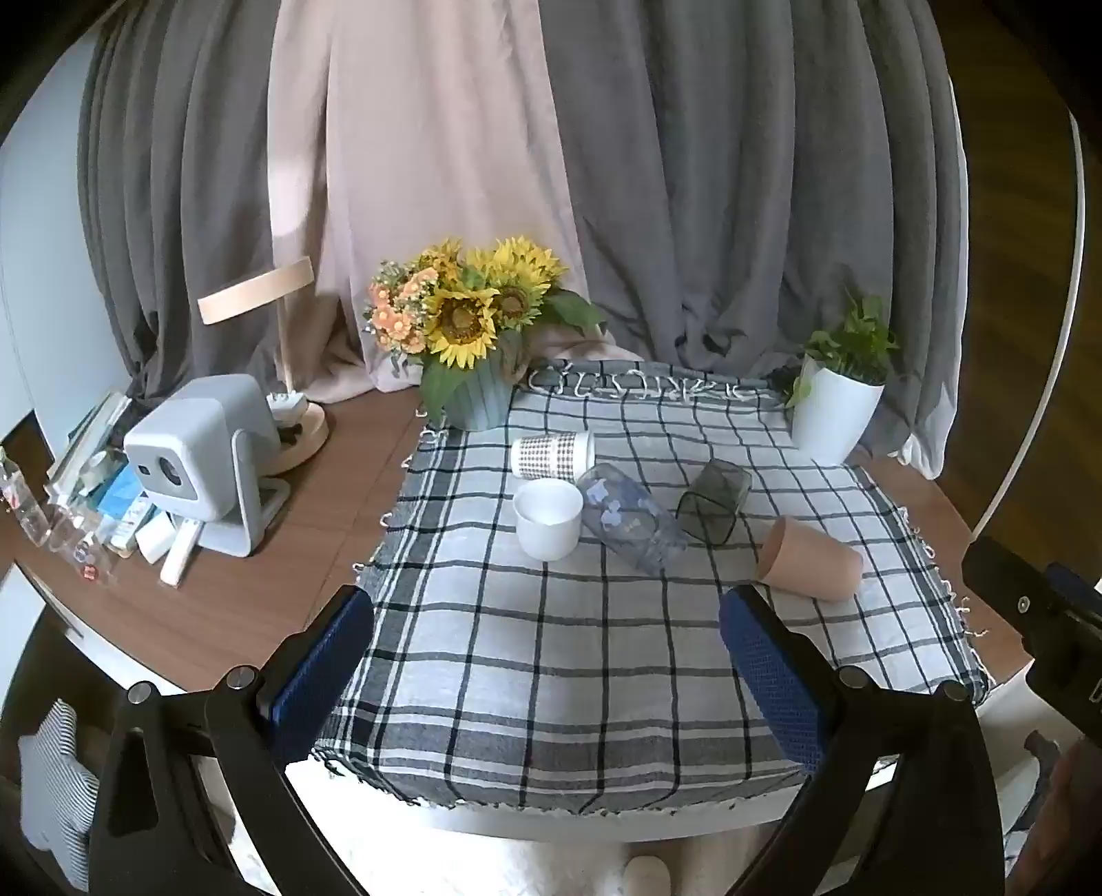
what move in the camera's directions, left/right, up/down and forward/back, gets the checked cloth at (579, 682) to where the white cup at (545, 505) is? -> left 2.9 cm, up 14.3 cm, forward 9.4 cm
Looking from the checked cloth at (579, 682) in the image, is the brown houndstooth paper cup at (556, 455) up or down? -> up
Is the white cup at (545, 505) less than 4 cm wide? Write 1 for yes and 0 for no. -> 0
